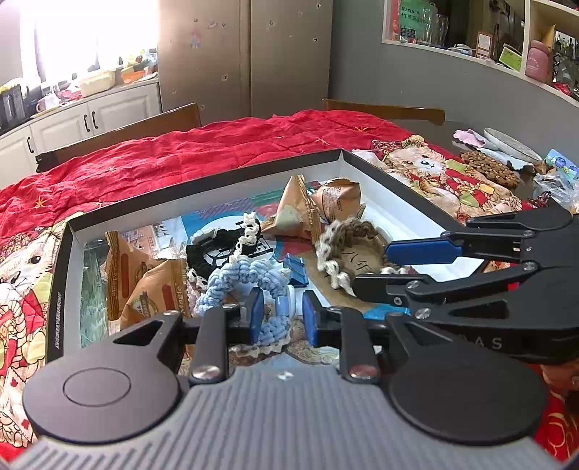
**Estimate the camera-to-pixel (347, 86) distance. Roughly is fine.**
About 132 cm.

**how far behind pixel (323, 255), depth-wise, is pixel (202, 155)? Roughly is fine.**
About 17 cm.

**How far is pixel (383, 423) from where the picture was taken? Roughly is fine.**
About 4 cm.

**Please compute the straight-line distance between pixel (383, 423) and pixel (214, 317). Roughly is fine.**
About 7 cm.

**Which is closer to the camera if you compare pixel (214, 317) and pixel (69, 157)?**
Pixel (214, 317).

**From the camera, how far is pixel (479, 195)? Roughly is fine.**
About 32 cm.

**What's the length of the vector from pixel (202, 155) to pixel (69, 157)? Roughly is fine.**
About 45 cm.

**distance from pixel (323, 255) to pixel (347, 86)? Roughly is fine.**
About 142 cm.

